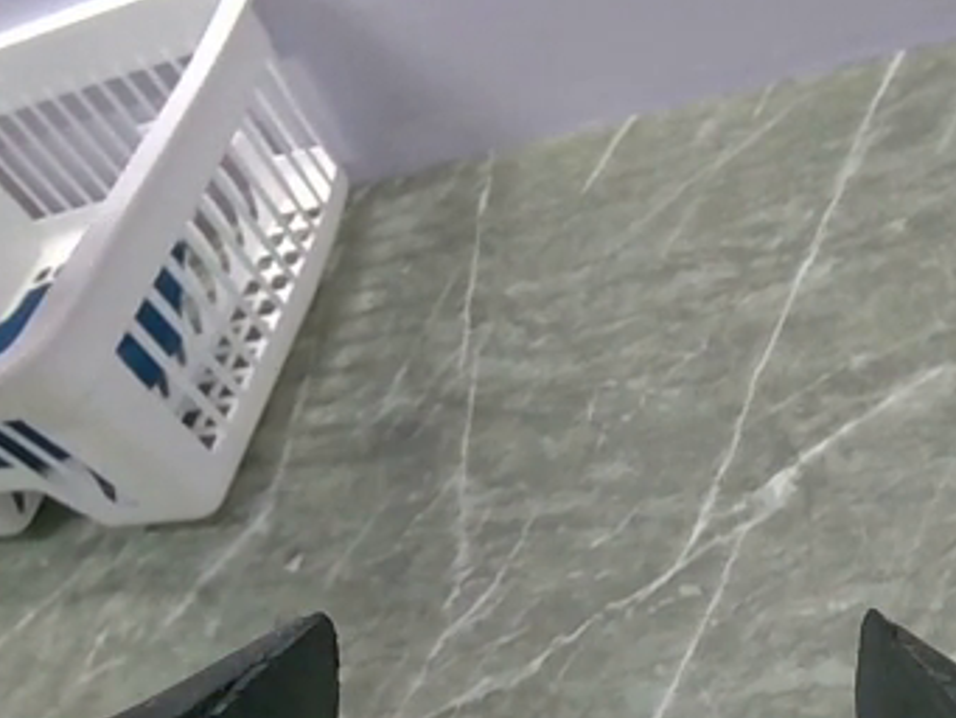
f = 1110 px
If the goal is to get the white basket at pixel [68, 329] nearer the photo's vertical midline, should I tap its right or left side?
left
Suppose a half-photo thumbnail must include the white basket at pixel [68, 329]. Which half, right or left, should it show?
left
